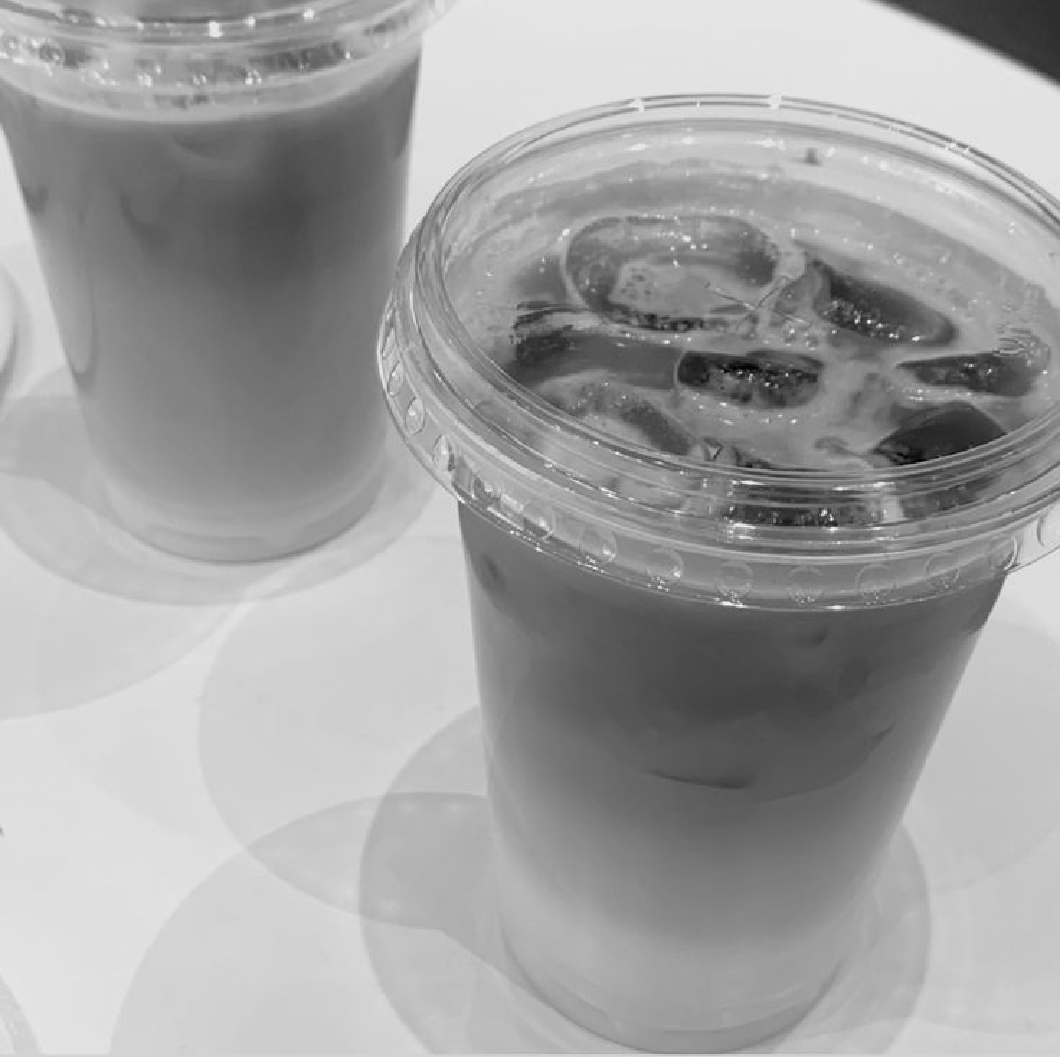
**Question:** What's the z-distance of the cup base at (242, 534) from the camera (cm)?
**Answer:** Roughly 43.6 cm

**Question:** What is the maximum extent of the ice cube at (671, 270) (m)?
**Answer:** Roughly 0.033 m

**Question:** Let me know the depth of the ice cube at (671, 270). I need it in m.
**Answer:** Roughly 0.337 m

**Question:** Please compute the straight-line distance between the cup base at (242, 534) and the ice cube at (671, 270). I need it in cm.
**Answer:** Roughly 13.5 cm

